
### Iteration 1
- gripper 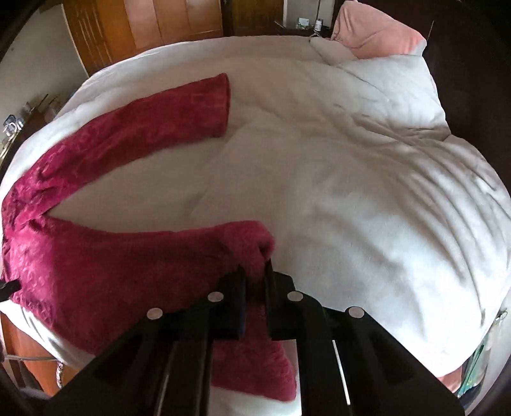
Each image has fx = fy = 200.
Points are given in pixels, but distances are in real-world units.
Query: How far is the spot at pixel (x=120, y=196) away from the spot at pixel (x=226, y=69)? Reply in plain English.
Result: Approximately 34.8 cm.
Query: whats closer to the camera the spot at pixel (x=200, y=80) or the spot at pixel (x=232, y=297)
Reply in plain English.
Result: The spot at pixel (x=232, y=297) is in front.
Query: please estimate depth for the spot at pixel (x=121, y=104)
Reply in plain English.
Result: Somewhere near 34.7 cm.
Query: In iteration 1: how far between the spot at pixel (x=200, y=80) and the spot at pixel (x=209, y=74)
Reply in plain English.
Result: 4.7 cm or so.

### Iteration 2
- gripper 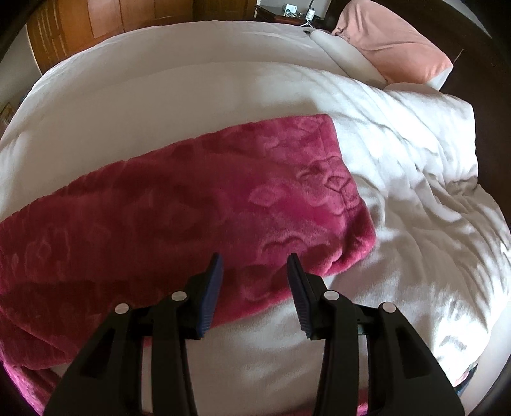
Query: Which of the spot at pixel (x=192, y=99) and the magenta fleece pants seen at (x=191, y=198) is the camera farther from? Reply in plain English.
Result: The spot at pixel (x=192, y=99) is further.
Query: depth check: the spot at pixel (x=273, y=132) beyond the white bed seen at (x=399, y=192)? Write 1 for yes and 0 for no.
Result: 0

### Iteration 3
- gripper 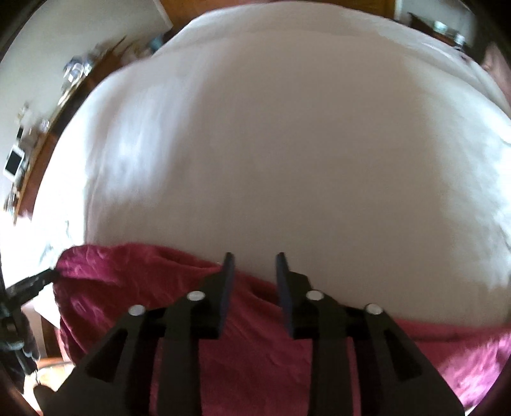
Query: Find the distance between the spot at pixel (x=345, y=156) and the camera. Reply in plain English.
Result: I'd say 18.6 cm.
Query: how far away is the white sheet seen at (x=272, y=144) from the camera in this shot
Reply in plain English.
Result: 20.9 cm or so.
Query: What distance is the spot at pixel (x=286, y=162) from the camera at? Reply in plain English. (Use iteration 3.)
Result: Depth: 20.2 cm.

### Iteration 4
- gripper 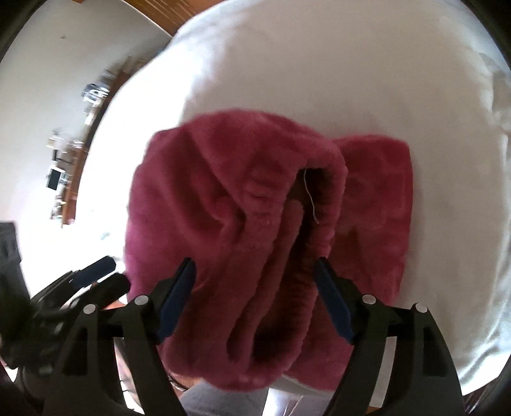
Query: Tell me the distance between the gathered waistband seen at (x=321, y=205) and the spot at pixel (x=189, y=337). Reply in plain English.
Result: Close to 12.4 cm.
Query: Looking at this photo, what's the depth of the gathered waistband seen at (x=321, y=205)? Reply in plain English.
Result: Roughly 12.8 cm.
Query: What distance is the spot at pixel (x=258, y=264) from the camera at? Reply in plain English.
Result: I'd say 11.0 cm.
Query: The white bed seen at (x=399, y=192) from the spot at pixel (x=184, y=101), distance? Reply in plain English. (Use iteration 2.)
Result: Around 32.6 cm.
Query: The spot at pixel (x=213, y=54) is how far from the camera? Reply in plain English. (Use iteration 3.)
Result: The spot at pixel (x=213, y=54) sits about 26.6 cm away.
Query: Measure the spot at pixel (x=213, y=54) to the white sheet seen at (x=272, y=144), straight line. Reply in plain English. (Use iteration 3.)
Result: About 23.3 cm apart.
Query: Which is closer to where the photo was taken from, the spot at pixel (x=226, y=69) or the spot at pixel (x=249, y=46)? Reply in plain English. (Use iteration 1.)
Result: That would be the spot at pixel (x=226, y=69).
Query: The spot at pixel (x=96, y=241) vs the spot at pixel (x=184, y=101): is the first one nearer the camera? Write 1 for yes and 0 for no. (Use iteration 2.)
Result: 1
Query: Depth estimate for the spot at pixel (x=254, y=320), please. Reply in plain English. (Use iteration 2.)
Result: Somewhere near 16.0 cm.
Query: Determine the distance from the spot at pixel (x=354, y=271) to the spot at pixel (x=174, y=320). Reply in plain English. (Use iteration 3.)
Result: Approximately 16.4 cm.
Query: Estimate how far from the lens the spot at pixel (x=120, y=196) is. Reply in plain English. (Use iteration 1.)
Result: Roughly 26.1 cm.
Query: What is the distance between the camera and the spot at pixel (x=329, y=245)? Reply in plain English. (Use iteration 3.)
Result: The camera is 17.7 cm from the spot at pixel (x=329, y=245).
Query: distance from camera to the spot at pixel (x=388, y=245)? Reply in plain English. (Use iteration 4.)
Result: 14.1 cm.
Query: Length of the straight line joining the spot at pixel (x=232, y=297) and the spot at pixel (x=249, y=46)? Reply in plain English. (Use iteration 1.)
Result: Around 122.8 cm.
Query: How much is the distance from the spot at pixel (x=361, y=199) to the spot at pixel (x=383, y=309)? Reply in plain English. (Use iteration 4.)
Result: 11.0 cm
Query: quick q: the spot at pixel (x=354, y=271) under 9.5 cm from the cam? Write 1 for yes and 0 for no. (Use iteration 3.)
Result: 0
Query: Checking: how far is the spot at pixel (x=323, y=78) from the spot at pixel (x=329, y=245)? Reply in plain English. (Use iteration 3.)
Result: 21.5 cm
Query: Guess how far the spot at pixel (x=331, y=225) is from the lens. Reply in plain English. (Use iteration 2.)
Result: 17.9 cm.
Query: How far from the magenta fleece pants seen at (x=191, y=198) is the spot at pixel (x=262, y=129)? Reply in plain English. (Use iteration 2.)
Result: It comes to 10.3 cm.
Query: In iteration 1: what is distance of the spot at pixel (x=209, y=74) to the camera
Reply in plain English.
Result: It's 35.8 cm away.
